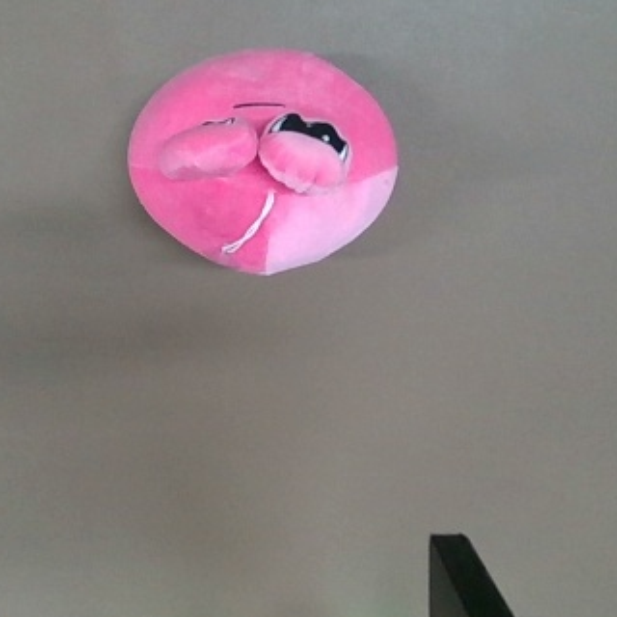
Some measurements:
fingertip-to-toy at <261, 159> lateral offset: 0.6 inches to the right.
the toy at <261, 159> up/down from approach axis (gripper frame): 3.8 inches up.
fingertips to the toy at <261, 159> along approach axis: 11.7 inches.
